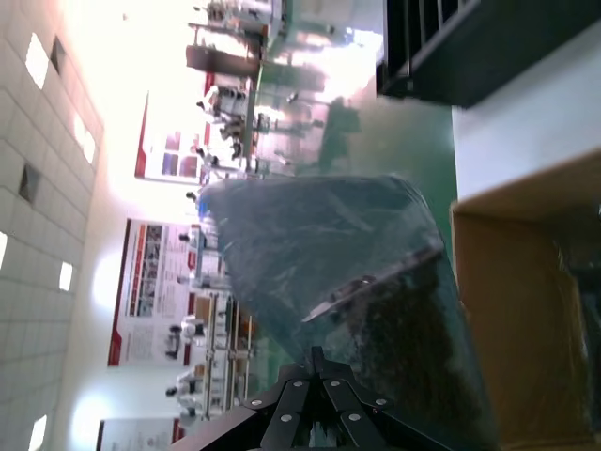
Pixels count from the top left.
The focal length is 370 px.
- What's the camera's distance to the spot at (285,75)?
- 229.6 inches
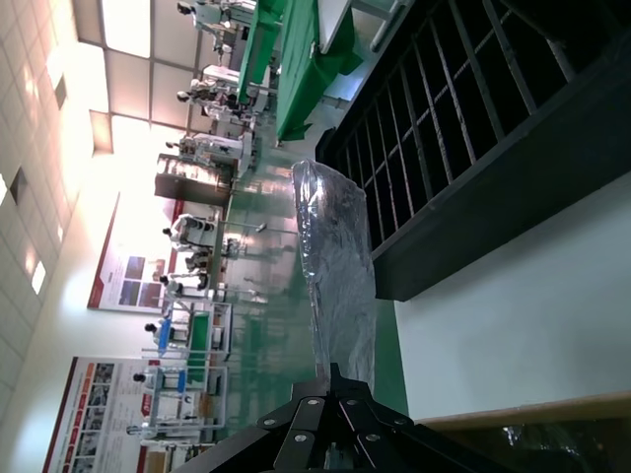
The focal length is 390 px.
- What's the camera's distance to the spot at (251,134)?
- 266.4 inches
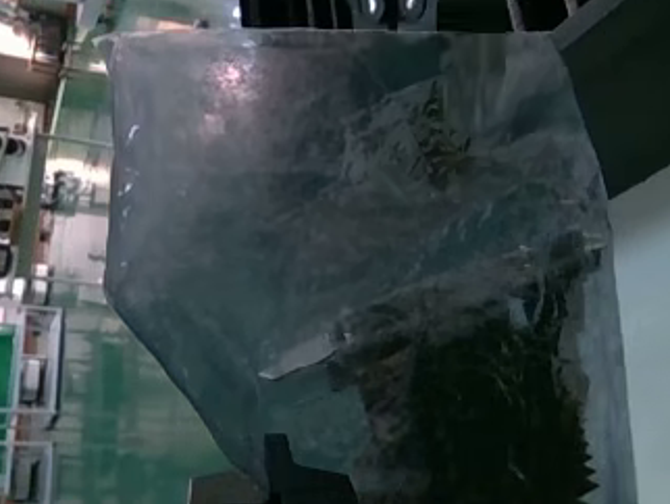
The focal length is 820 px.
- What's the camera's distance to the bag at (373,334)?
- 7.4 inches
